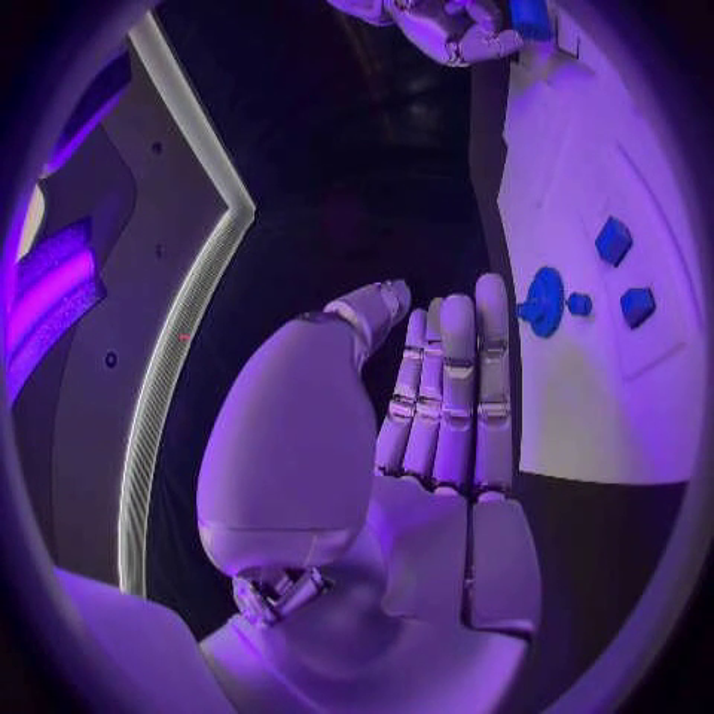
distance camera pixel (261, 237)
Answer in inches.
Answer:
44.4 in
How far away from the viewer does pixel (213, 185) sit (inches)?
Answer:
40.2 in
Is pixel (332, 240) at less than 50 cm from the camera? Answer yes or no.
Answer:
no
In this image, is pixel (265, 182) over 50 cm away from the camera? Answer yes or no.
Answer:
yes
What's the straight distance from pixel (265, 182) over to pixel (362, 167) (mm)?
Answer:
716 mm
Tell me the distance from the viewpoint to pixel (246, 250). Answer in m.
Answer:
1.150 m
